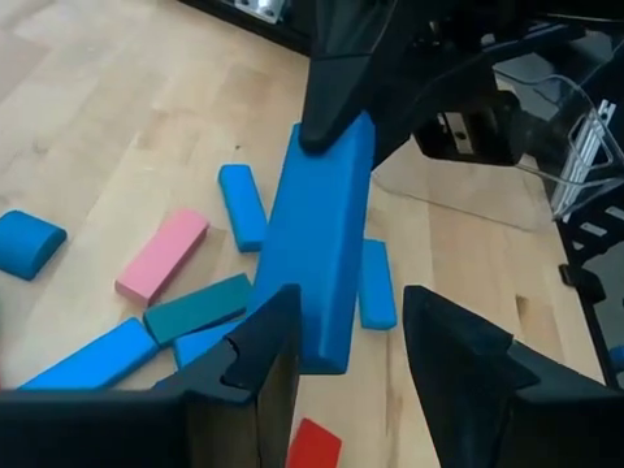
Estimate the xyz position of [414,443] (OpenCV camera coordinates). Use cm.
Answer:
(7.0, 14.4, 28.7)

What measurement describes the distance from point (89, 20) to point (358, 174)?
40.1 cm

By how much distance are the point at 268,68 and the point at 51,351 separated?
0.353 meters

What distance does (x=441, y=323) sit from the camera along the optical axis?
8.1 cm

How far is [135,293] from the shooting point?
260mm

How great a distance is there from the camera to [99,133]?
33.1 centimetres

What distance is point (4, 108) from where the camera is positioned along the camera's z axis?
0.311m

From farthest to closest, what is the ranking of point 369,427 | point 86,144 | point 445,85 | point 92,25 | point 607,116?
point 607,116, point 92,25, point 86,144, point 369,427, point 445,85

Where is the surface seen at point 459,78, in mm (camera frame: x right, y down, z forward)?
(56, -59, 161)

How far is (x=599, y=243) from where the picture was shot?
0.694 metres

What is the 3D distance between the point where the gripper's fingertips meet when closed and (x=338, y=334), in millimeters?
7

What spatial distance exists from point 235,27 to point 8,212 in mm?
336

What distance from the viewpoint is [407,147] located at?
479 millimetres

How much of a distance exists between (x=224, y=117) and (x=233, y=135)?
2.3 centimetres

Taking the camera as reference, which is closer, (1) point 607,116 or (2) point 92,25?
(2) point 92,25

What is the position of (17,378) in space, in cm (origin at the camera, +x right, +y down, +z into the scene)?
(-15.8, 7.8, 22.2)

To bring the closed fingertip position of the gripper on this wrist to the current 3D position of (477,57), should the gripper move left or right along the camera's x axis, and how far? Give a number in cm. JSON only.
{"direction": "right", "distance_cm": 5.3}

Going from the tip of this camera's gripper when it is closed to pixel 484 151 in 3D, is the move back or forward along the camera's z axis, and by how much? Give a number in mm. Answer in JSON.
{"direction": "forward", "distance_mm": 111}

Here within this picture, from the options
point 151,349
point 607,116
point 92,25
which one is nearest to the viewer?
point 151,349

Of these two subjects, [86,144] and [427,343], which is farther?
[86,144]

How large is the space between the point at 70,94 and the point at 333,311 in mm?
340

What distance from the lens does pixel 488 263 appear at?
0.423m

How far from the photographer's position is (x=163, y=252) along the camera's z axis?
28.0 centimetres

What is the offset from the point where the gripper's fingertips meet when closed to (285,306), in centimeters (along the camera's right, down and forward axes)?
(-1.6, -0.5, -1.8)

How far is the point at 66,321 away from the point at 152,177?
0.416 ft

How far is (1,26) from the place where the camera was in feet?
1.161

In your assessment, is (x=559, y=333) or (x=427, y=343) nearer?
(x=427, y=343)
